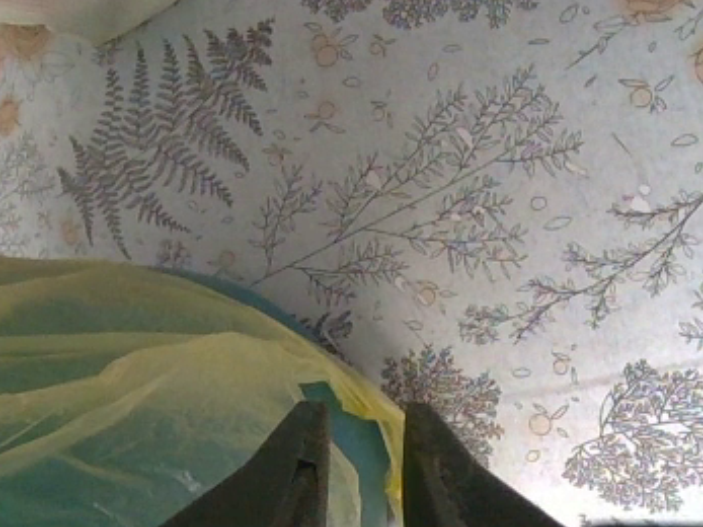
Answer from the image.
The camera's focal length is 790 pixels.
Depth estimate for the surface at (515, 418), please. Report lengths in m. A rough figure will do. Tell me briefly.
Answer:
Along the camera's viewing axis, the surface at (515, 418) is 0.33 m out.
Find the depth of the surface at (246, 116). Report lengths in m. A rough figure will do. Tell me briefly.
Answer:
Seen from the camera, the surface at (246, 116) lies at a depth of 0.38 m.
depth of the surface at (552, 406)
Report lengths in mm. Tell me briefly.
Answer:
The distance from the camera to the surface at (552, 406) is 321 mm.
